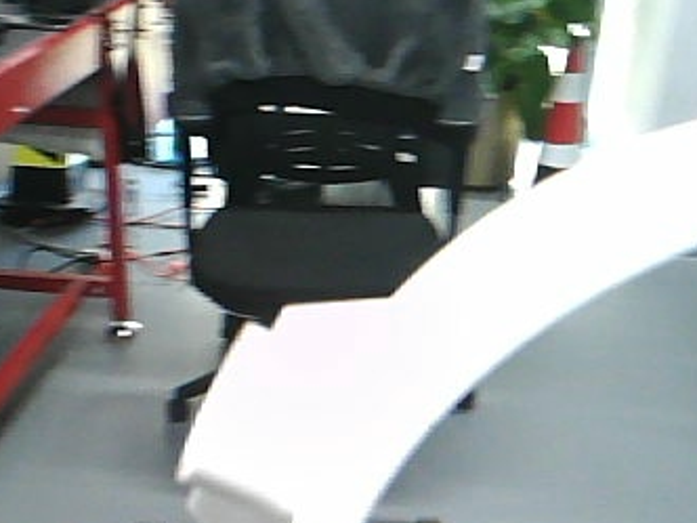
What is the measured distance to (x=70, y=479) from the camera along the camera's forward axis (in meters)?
1.934

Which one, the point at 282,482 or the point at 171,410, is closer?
the point at 282,482

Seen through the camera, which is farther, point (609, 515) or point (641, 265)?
point (609, 515)

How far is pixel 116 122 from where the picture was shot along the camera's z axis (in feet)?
7.399

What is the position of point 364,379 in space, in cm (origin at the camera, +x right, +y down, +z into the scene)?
(0.1, 1.0, 9.2)

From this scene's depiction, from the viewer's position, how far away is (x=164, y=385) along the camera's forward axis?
226.6 cm

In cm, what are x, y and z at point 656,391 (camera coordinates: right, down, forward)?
(65.8, 28.1, 229.1)

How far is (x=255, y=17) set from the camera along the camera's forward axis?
6.851ft

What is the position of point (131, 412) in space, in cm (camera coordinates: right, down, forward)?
(-45.6, 31.7, 216.1)

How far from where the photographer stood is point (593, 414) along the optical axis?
2202 millimetres

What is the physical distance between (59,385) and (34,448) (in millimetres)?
249

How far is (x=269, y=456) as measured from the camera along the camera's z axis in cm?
9.0

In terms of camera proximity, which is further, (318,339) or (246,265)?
(246,265)

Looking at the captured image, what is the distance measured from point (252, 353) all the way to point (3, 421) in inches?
84.69

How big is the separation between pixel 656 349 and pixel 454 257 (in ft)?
8.152

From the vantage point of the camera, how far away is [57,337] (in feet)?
8.080

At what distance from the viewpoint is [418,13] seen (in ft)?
6.850

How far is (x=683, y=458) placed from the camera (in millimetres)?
2063

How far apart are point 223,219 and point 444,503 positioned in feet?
2.286

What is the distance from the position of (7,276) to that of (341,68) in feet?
3.134

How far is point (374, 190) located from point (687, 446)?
826mm
